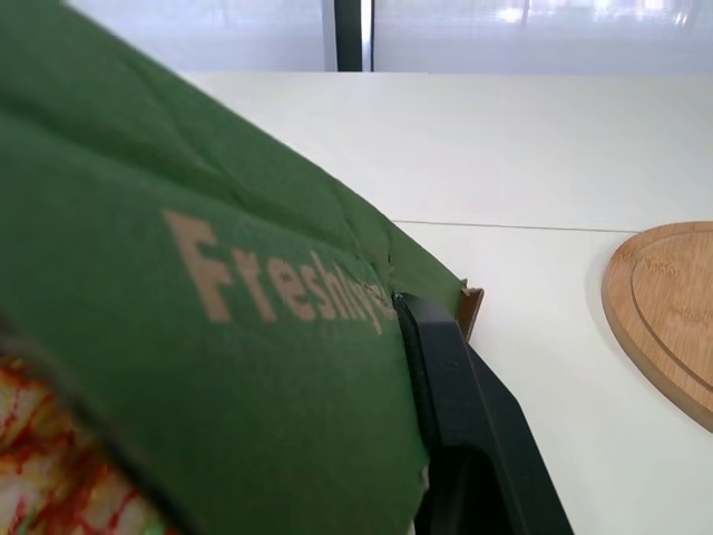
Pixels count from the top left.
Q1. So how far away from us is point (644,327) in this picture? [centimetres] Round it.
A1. Around 23cm.

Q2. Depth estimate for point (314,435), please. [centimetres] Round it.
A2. It's roughly 6cm from the lens.

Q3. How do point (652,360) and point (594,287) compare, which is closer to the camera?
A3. Should be point (652,360).

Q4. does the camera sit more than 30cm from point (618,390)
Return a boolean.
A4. False

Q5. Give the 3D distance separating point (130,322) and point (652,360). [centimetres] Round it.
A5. They're about 24cm apart.

